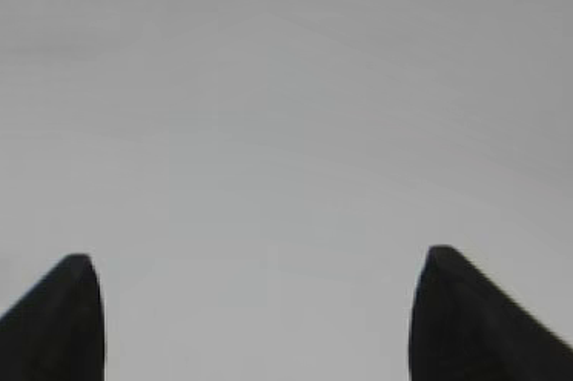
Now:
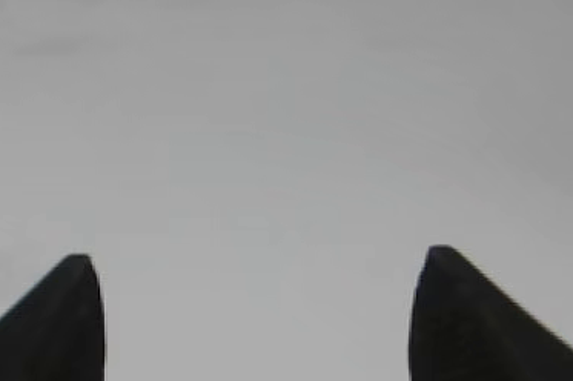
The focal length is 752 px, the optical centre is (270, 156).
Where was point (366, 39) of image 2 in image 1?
[366, 38]
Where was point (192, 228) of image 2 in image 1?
[192, 228]
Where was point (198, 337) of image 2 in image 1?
[198, 337]
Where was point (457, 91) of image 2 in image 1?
[457, 90]
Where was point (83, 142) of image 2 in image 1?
[82, 141]
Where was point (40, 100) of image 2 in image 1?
[39, 100]
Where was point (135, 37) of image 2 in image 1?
[135, 36]
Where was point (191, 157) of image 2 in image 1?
[190, 157]
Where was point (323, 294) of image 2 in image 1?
[322, 294]
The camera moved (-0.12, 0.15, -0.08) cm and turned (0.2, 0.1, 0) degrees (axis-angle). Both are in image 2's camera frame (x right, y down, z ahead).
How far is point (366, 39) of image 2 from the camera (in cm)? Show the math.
In image 1: (366, 38)
Lens distortion: small
With the camera's turn undone = (366, 38) rotated by (-0.2, -0.1, 0) degrees = (365, 41)
Parallax in y = 41 - 39 = 2 px, too small to triangulate
Depth by eye ~ 46.5 cm
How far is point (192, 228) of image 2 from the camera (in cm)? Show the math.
In image 1: (192, 228)
Lens distortion: small
With the camera's turn undone = (192, 228) rotated by (-0.2, -0.1, 0) degrees = (191, 231)
Parallax in y = 231 - 228 = 3 px, too small to triangulate
Depth by eye ~ 36.8 cm
